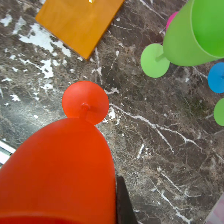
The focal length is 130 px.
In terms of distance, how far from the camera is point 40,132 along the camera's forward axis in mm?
76

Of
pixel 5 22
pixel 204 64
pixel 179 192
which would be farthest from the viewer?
pixel 179 192

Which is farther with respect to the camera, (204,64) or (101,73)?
(204,64)

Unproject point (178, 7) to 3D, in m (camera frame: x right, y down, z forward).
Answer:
(0.162, -0.236, 0.300)

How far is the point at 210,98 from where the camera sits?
33.3cm

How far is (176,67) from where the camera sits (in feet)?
1.027

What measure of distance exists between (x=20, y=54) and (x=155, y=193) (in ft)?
1.491

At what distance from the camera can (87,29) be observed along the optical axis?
261mm

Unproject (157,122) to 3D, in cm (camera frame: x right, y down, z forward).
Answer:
(11.8, 2.6, 32.0)

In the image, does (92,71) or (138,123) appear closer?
(92,71)

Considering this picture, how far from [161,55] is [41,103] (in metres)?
0.298

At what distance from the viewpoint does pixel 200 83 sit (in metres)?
0.325

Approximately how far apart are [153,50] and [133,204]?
1.231ft

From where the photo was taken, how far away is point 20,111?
27.8cm

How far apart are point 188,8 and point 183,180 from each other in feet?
1.221

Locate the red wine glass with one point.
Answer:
[55,170]

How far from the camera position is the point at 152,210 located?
342 millimetres

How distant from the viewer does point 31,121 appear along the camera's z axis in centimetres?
28.2
